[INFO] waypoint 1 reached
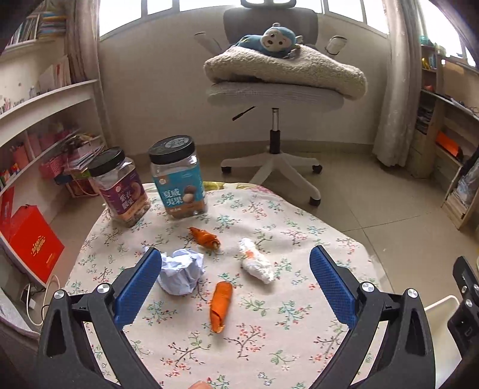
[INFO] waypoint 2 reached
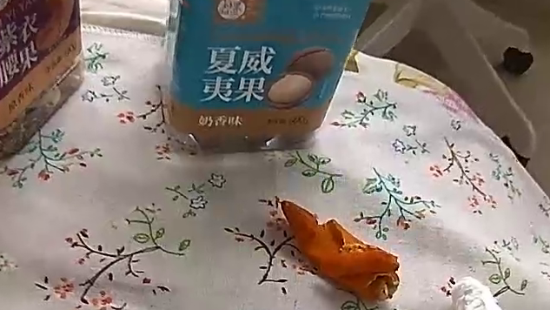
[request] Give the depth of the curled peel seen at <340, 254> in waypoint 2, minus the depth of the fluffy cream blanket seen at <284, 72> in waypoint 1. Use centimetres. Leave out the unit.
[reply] -17.6
